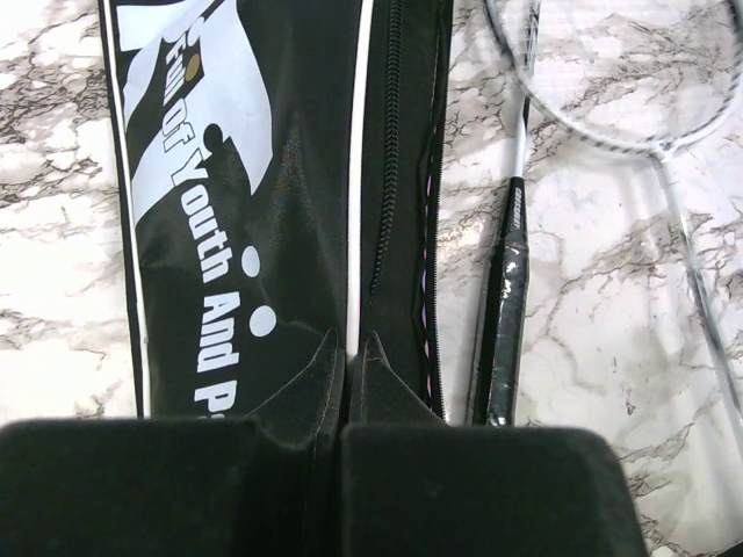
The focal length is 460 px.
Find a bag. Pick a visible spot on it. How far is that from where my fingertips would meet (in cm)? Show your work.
Where the fingertips would meet: at (355, 341), depth ≈ 14.9 cm
Bag: at (246, 118), depth ≈ 19.4 cm
Ahead = object depth - fingertip depth = 19.4 - 14.9 = 4.5 cm
Right of the fingertips ≈ -4.9 cm
Down from the fingertips ≈ -9.0 cm
Straight-line distance = sqrt(ahead^2 + right^2 + down^2) = sqrt(4.5^2 + (-4.9)^2 + (-9.0)^2) = 11.2 cm
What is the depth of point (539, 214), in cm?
29.9
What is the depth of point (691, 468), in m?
0.296
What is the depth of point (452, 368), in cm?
27.5
